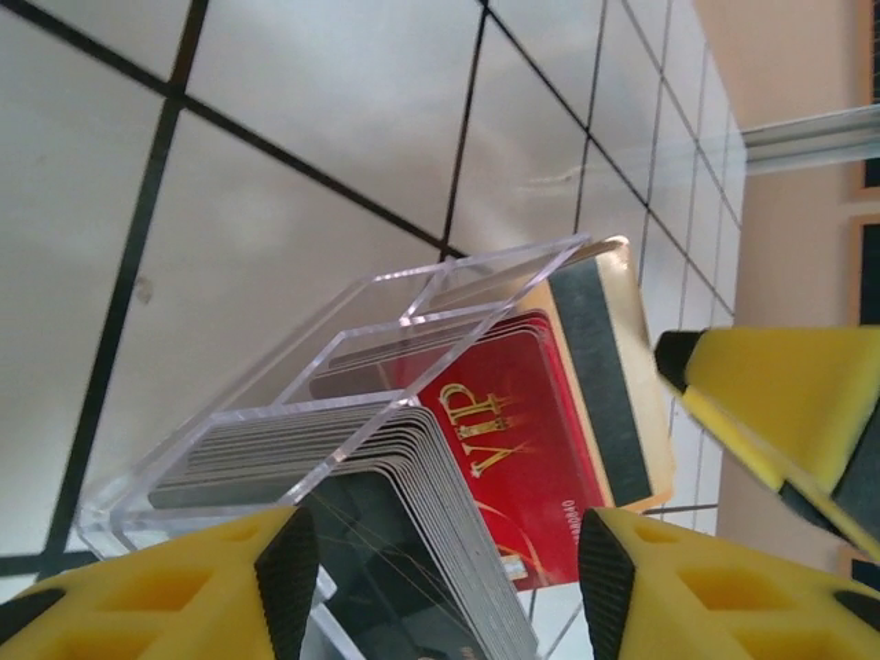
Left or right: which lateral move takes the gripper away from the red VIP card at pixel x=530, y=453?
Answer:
left
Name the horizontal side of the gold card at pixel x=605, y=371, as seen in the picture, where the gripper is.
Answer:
left
